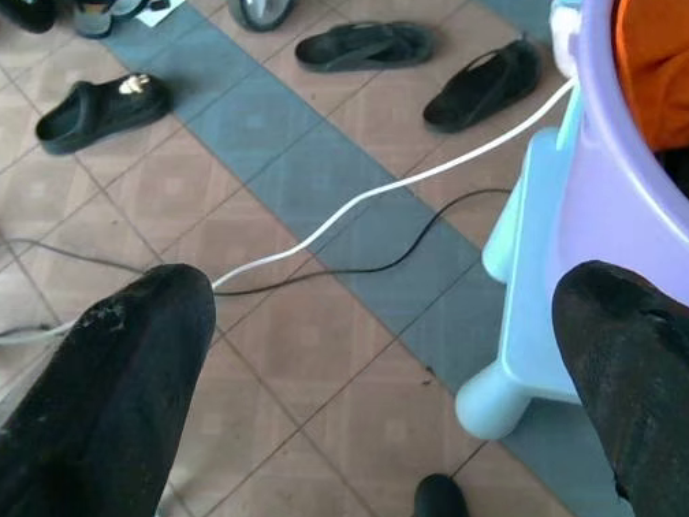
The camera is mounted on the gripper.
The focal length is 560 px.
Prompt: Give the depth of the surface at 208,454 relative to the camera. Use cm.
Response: 79.4cm

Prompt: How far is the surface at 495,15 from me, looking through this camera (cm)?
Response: 99.0cm

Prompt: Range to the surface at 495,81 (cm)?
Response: 90.0cm

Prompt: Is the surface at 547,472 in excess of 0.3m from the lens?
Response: yes

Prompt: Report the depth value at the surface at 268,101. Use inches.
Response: 39.1in

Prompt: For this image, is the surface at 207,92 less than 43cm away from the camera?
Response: no

